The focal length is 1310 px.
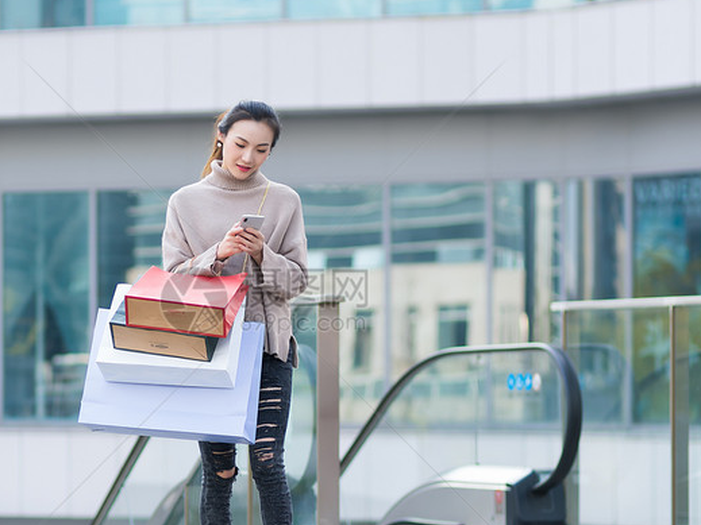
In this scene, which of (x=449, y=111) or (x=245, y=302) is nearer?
(x=245, y=302)

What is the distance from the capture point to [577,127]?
1513cm

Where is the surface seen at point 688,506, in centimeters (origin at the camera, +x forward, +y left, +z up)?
(809, -205, -149)

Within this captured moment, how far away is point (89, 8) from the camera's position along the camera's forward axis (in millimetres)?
15623

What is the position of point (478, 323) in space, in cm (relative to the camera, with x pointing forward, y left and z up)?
(1502, -146, -69)

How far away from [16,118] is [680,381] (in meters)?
9.74

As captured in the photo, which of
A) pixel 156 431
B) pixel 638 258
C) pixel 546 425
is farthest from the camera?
pixel 638 258

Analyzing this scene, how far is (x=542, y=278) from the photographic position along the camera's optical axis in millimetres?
14868

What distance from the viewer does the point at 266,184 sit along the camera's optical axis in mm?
4481

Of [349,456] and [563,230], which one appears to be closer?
[349,456]

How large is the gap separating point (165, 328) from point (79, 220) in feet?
39.3

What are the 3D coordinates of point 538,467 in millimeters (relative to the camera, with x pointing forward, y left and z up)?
(9097, -1291, -1416)

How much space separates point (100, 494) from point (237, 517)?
8194mm

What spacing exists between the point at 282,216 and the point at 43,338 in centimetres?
1183

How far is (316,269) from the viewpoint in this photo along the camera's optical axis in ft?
50.2

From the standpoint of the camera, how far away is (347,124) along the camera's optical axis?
1552cm

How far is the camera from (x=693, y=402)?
8.12 meters

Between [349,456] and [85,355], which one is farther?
[85,355]

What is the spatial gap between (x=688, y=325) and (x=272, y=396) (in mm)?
4512

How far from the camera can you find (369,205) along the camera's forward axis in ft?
50.7

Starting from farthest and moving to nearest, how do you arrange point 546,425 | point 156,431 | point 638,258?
point 638,258, point 546,425, point 156,431

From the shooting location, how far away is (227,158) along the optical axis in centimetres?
444

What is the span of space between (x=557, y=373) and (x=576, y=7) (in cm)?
672
